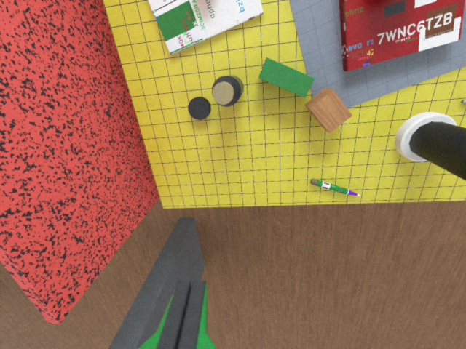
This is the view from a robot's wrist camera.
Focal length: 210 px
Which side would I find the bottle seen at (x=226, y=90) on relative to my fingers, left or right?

right

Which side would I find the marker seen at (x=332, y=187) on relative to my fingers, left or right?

right

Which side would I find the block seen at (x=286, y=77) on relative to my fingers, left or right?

right

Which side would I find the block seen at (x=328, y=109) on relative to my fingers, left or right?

right

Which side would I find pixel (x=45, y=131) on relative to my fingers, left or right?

left

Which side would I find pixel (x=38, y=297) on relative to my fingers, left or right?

left

